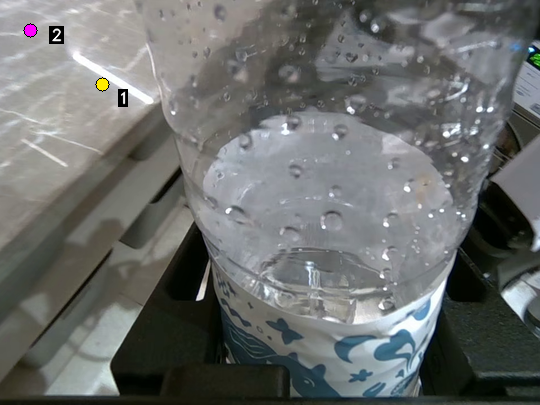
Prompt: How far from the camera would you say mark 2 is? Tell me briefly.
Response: Depth: 35.3 cm.

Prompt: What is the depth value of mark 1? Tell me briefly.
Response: Approximately 34.8 cm.

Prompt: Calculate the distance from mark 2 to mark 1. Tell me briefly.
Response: I get 8.7 cm.

